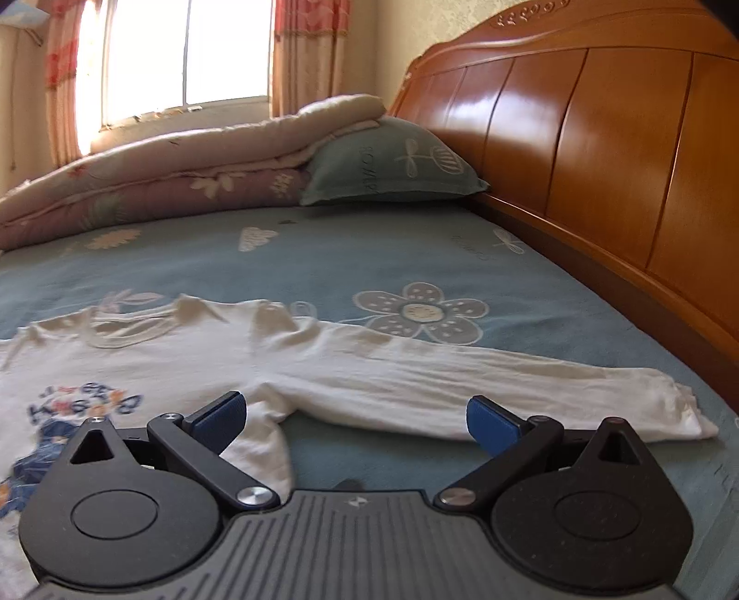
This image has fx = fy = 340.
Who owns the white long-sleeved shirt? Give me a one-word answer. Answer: Unknown
Which is farther out, the wooden headboard at (601, 139) or the folded quilt at (176, 185)? Answer: the folded quilt
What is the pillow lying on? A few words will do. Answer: The flower-print bedsheet
In this picture, how far from the camera is the bed at (324, 259)? Answer: ~52.8 cm
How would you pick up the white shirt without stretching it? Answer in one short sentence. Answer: Pinch a fold of the fabric gently and lift it slowly, without tugging on the collar.
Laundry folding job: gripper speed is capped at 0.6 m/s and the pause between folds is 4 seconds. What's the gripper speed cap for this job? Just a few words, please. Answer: 0.6 m/s
